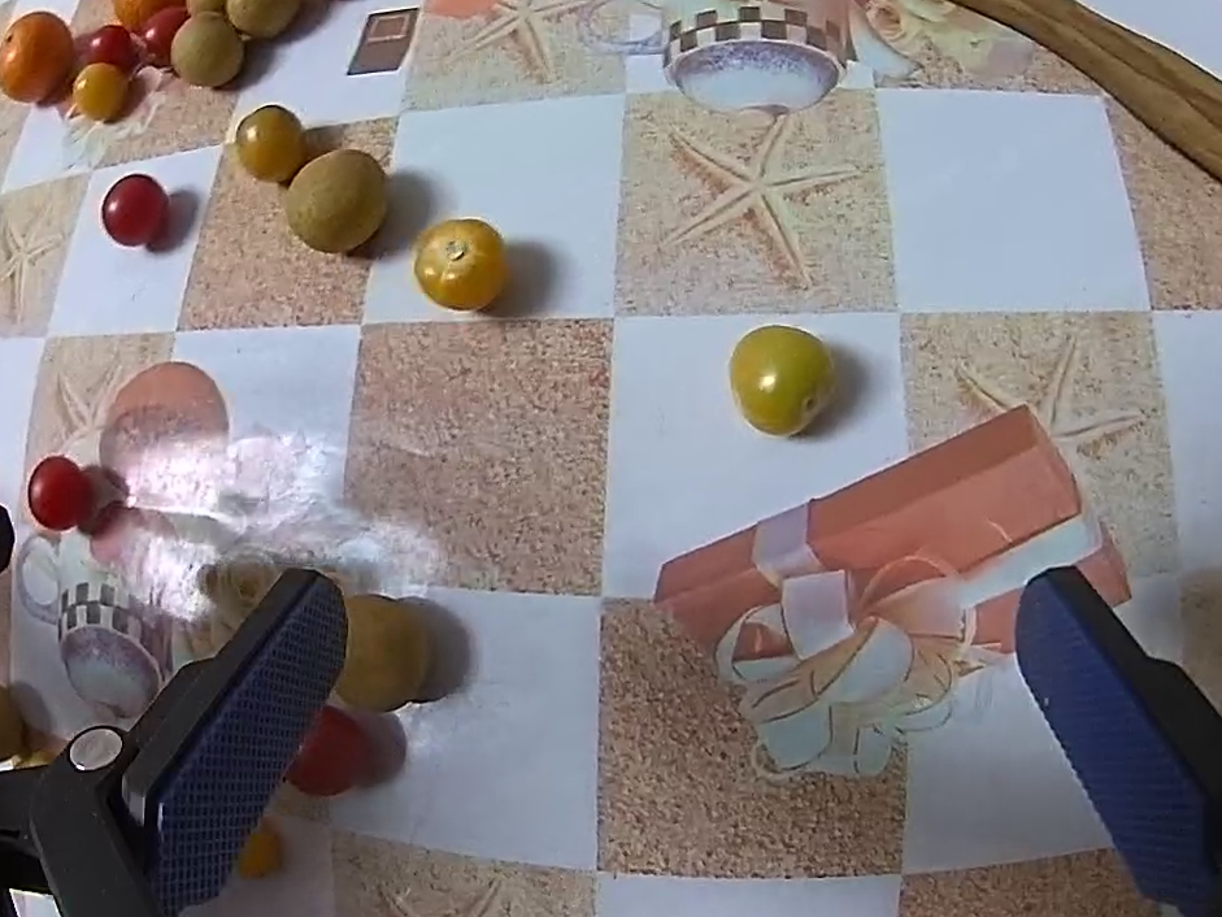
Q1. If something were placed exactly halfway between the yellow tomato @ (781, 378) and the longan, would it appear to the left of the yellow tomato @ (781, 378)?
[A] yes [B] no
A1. [A] yes

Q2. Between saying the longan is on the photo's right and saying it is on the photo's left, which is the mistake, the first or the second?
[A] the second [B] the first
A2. [B] the first

